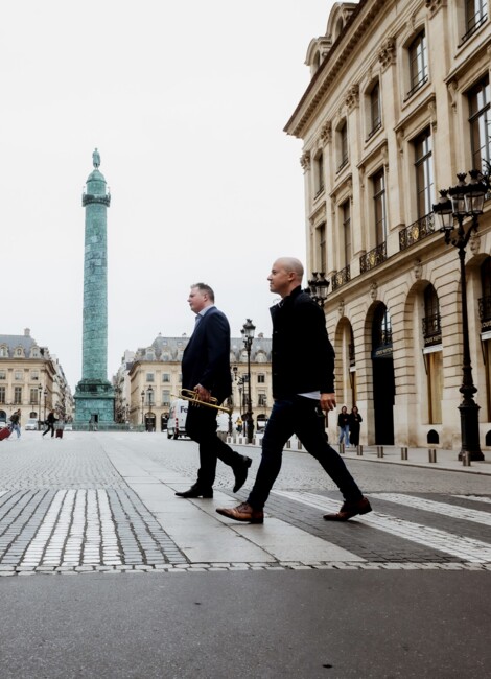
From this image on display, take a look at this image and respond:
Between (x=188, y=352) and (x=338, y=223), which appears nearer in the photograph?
(x=188, y=352)

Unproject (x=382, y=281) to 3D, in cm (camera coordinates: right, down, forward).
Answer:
(532, -225, 2933)

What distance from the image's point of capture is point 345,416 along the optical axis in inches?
1108

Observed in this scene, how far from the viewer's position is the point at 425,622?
3.25 meters

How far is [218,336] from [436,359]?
20.1 m

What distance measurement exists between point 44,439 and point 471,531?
41.8 metres

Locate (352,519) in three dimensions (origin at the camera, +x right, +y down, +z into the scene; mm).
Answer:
(912, 1534, 6441)

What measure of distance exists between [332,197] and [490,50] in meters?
14.3

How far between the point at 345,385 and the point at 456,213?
18608 millimetres

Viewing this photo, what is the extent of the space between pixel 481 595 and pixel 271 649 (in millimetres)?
1382

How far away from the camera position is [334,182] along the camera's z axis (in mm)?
36094

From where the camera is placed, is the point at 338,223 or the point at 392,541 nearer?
the point at 392,541

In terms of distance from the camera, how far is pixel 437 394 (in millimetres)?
26266

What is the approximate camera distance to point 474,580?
4.09 meters

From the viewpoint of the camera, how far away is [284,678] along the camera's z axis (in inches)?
101

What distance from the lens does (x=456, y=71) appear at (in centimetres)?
2428

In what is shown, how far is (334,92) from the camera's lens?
35.8m

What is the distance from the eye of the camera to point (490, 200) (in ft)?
69.7

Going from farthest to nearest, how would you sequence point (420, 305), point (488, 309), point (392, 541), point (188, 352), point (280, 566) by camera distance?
point (420, 305), point (488, 309), point (188, 352), point (392, 541), point (280, 566)

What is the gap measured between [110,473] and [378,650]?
1037 cm

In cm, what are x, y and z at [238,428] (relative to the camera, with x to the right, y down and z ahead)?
(-58, 758, 6425)

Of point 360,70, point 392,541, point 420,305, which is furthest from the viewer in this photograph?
point 360,70

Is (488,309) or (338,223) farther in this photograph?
(338,223)
